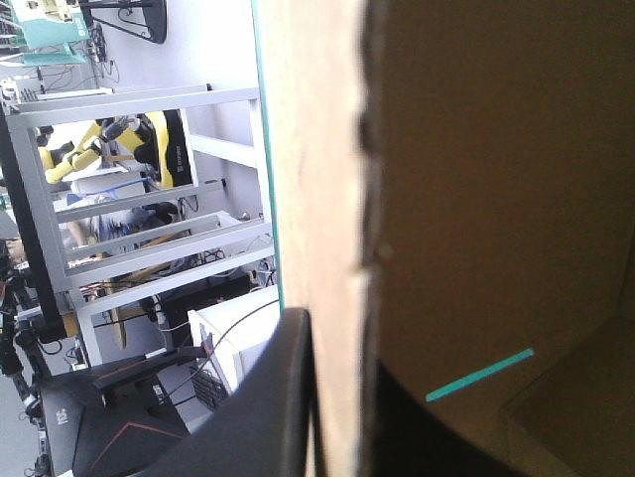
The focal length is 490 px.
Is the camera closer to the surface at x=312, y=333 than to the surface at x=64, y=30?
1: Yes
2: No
1: Yes
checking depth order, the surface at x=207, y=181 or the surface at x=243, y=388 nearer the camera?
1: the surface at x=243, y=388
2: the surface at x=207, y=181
1: the surface at x=243, y=388
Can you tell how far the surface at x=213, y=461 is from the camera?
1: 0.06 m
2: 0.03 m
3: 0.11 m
1: 0.06 m
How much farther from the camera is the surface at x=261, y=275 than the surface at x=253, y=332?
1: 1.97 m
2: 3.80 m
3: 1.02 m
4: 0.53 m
4: 0.53 m
